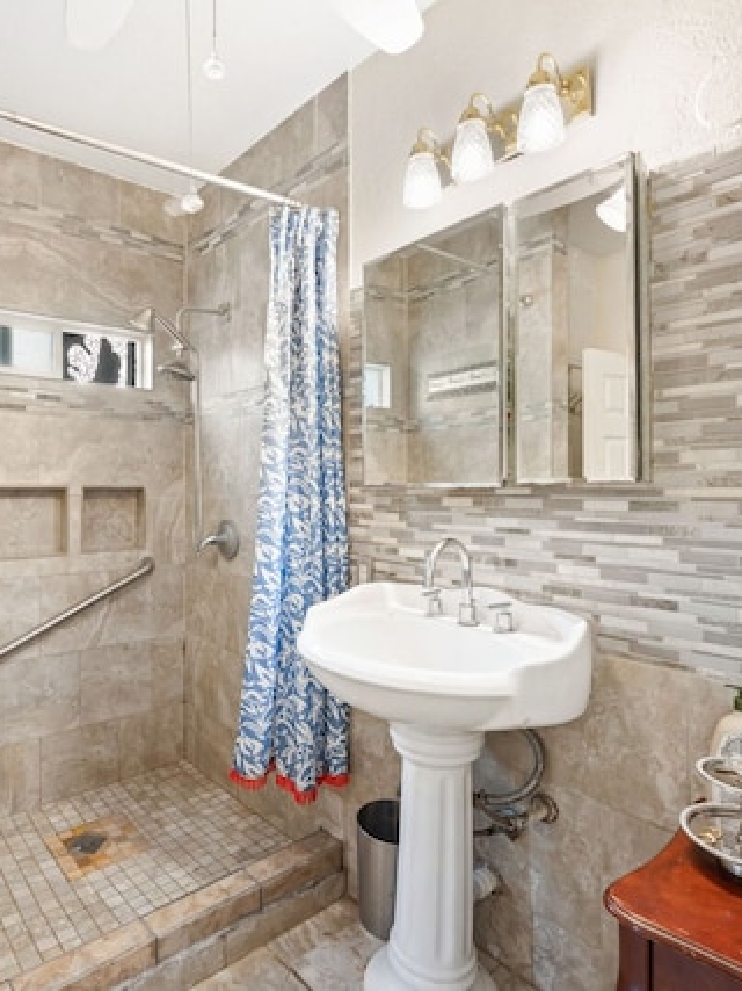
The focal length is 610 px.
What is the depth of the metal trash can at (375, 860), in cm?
171.6
